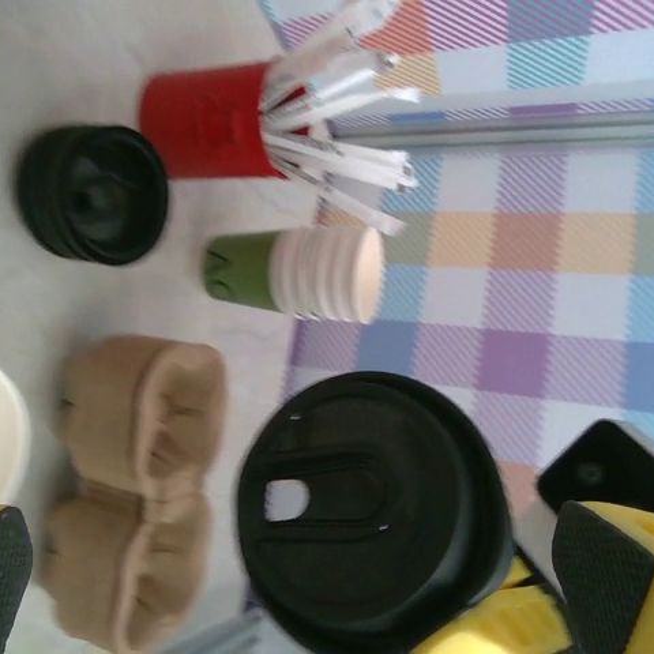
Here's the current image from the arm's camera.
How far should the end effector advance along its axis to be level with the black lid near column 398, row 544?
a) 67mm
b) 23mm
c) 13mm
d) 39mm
d)
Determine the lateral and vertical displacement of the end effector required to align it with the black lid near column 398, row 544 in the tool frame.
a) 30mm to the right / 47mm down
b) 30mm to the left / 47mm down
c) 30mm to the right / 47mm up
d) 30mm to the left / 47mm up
a)
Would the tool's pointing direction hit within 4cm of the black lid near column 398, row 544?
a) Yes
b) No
b)
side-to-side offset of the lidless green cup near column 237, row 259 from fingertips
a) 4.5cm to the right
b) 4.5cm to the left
b)
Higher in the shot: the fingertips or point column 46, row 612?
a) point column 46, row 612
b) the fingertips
b)
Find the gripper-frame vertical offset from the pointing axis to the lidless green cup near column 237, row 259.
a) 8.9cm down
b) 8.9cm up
a)
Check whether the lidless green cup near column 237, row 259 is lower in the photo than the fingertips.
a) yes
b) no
b)
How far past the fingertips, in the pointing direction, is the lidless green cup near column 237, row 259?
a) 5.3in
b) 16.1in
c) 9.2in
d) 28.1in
b)
